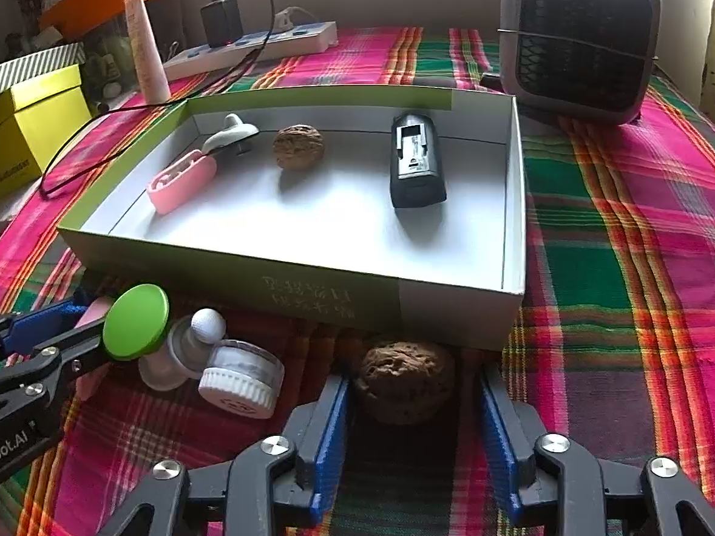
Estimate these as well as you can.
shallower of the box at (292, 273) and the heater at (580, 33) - the box
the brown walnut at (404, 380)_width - 0.031 meters
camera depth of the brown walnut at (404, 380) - 0.105 meters
